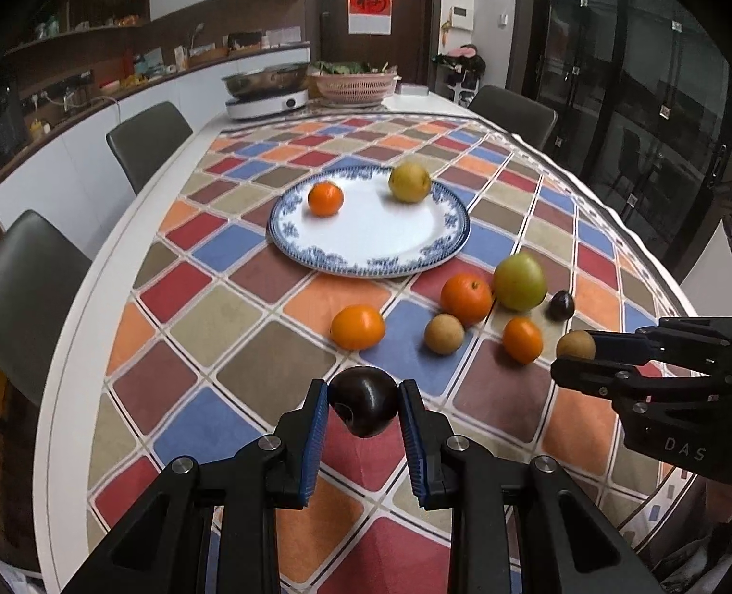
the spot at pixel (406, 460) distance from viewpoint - 0.160 m
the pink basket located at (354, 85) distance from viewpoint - 0.642 m
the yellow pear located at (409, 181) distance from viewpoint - 0.316 m
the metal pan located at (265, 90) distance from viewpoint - 0.631 m
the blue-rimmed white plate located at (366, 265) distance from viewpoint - 0.255 m
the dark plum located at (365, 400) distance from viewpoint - 0.109 m
